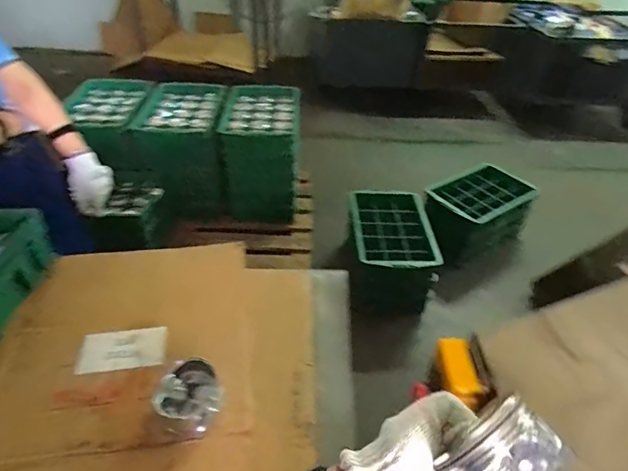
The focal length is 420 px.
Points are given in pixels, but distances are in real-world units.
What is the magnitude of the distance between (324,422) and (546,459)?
0.329 metres

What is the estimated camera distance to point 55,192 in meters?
1.204

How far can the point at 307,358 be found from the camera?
25.09 inches

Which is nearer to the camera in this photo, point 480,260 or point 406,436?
point 406,436

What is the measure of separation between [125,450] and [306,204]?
1.555 m

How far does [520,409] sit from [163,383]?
0.422m

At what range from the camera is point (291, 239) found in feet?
6.764

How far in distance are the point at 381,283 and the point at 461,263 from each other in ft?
1.865

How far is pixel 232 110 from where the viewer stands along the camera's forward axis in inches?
76.15

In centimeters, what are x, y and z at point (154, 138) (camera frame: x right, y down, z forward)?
(-67.9, -41.4, 178.4)

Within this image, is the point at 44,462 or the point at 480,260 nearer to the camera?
the point at 44,462

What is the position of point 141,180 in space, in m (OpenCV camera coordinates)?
(-0.770, -0.246, 1.867)

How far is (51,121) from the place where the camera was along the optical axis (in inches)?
43.79

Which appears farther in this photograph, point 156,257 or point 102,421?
point 156,257

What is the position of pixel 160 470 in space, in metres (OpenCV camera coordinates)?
(-0.188, 0.287, 0.512)

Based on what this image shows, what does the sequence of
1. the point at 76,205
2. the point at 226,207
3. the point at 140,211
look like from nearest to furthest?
the point at 76,205 < the point at 140,211 < the point at 226,207

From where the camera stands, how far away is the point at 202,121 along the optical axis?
69.82 inches

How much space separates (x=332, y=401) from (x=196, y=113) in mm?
1553

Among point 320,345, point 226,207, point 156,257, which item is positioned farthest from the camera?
point 226,207

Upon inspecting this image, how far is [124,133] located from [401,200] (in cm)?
126.5

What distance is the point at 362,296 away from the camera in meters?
1.717

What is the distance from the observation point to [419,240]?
5.881ft

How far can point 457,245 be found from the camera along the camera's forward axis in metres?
1.989
